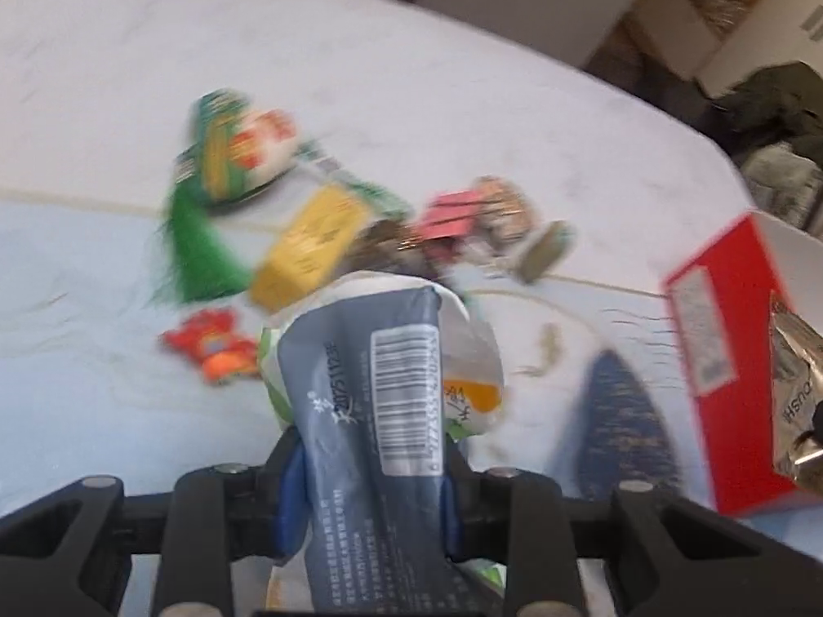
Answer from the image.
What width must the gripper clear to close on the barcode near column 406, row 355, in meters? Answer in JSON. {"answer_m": 0.014}
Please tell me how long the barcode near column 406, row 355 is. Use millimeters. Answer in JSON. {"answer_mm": 31}
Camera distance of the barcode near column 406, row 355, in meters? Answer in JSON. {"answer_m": 0.126}
